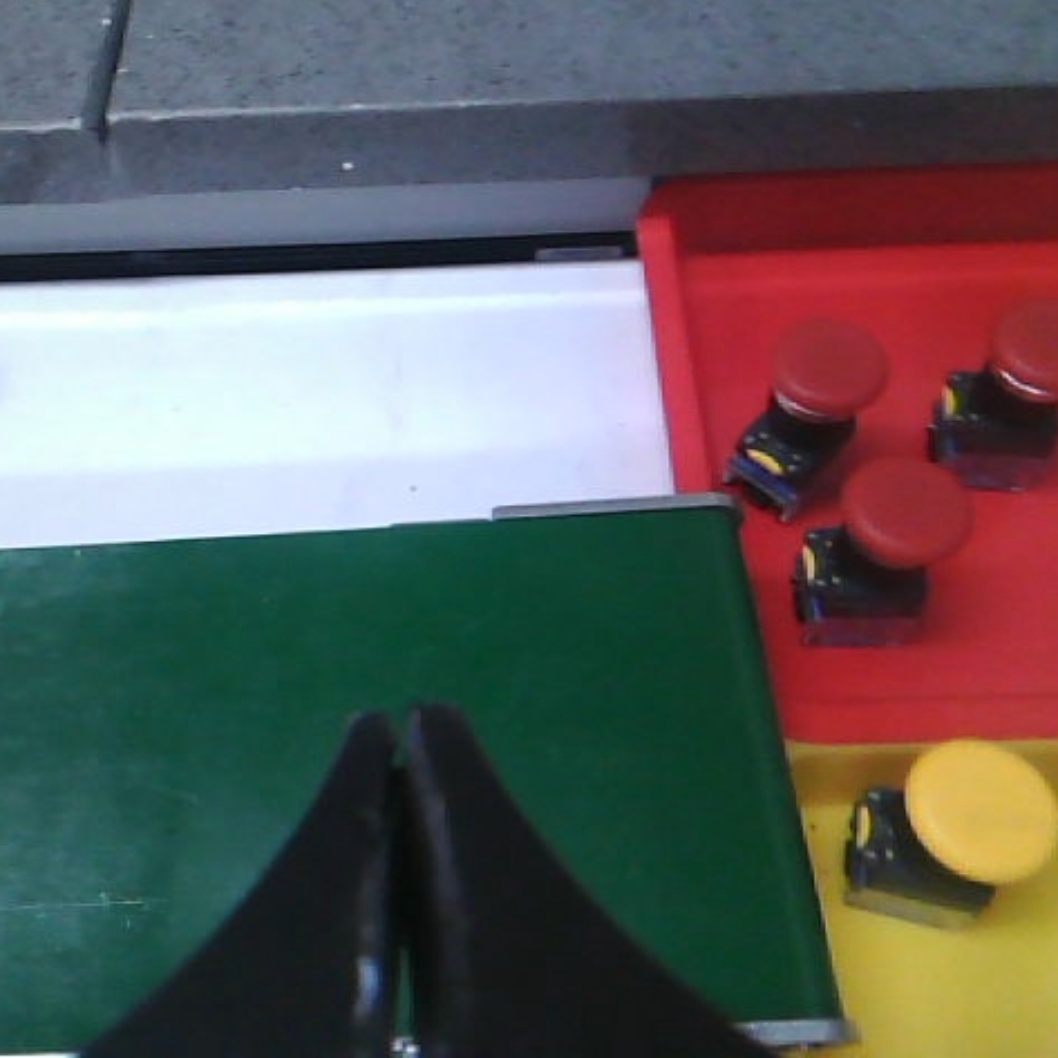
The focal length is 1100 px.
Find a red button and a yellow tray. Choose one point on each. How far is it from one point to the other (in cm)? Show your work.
Red button: pixel (907, 511), depth ≈ 33.3 cm
Yellow tray: pixel (1021, 985), depth ≈ 33.3 cm
Difference across the image ≈ 14.6 cm
Depth difference = 33.3 − 33.3 = 0.0 cm
Distance = √(difference across the image² + depth difference²) = √(14.6² + 0.0²) = 14.6 cm
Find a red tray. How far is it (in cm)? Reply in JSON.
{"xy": [918, 253], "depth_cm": 48.3}
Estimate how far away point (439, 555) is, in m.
0.346
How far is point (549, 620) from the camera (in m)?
0.332
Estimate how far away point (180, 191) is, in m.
0.453
